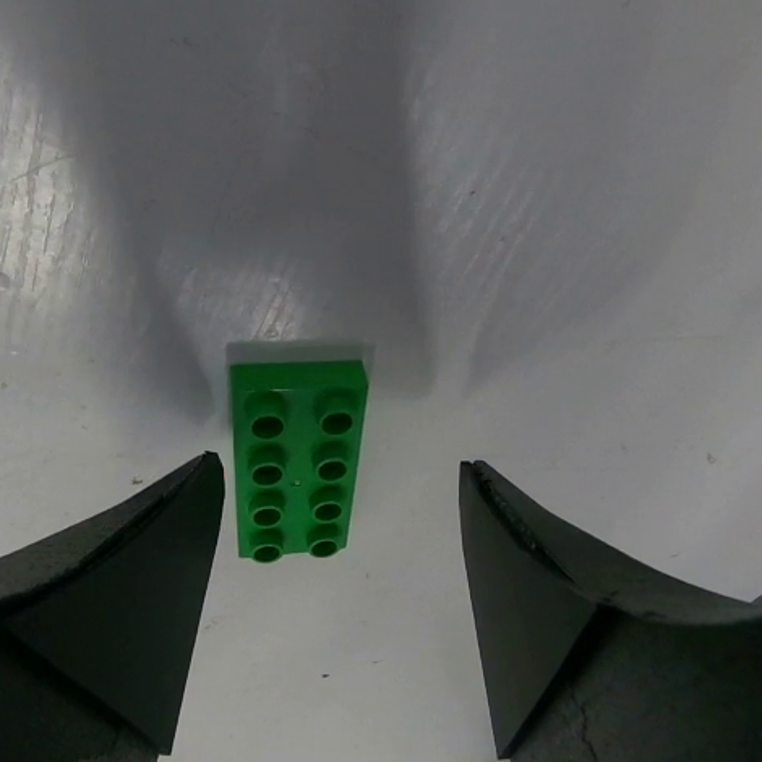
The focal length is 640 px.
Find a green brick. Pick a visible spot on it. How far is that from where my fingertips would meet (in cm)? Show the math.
Where the fingertips would meet: at (338, 468), depth ≈ 14.9 cm
Green brick: at (299, 412), depth ≈ 15.1 cm
Ahead = object depth - fingertip depth = 15.1 - 14.9 = 0.2 cm
Right of the fingertips ≈ -0.9 cm
Down from the fingertips ≈ -1.3 cm
Distance = √(ahead² + right² + down²) = √(0.2² + (-0.9)² + (-1.3)²) = 1.6 cm
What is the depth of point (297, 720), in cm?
28.4
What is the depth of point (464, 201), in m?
0.131
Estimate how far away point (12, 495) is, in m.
0.161
